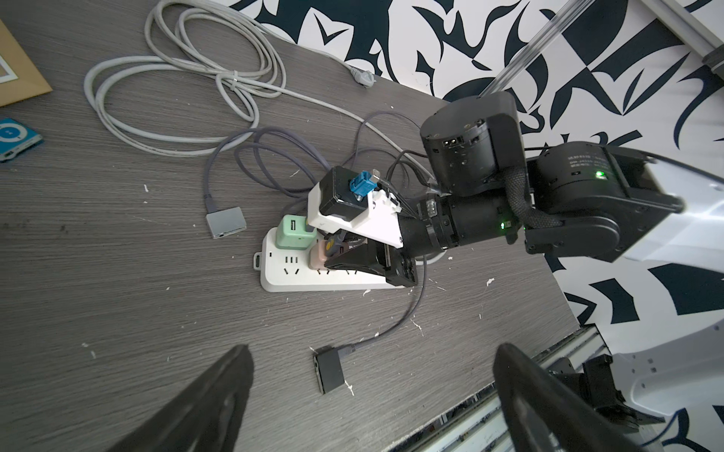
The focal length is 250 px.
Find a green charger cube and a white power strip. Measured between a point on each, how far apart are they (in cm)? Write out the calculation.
Green charger cube: pixel (295, 232), depth ≈ 29.6 cm
White power strip: pixel (287, 275), depth ≈ 31.3 cm
Offset in the image plane ≈ 5.2 cm
Depth offset = 31.3 - 29.6 = 1.7 cm
Total distance = sqrt(offset in the image plane^2 + depth offset^2) = sqrt(5.2^2 + 1.7^2) = 5.5 cm
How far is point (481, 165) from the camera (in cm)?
18.8
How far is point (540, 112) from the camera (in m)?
0.782
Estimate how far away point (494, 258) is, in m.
0.590
